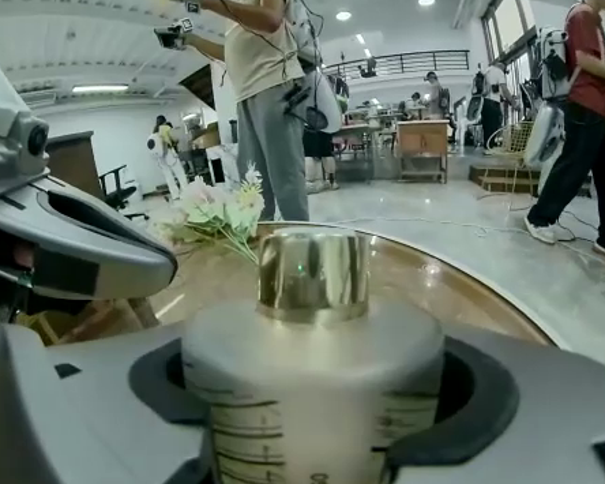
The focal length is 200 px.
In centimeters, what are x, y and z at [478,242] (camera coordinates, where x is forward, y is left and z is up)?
(91.5, -96.5, -2.9)

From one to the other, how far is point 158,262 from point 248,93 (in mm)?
988

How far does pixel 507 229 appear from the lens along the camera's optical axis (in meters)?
0.934

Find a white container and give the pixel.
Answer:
[309, 442]

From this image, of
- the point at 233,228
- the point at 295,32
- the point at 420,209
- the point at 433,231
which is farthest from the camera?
the point at 420,209

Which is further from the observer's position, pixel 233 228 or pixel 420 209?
pixel 420 209

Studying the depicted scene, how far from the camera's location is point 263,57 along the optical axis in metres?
0.695

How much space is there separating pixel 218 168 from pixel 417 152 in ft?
10.305

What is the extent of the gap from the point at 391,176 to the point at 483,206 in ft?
4.636

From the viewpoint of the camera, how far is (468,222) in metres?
1.126

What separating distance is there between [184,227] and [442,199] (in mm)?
1952

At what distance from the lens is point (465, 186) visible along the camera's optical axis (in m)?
1.861

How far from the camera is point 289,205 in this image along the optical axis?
1.019 meters

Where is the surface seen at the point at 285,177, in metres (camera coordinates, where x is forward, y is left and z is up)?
(0.946, 0.084, 0.302)

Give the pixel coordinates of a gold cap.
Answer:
(312, 273)

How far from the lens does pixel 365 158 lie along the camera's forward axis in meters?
2.610

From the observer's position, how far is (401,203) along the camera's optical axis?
5.366 feet

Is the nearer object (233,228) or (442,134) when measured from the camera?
(233,228)

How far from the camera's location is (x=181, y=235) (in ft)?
0.946
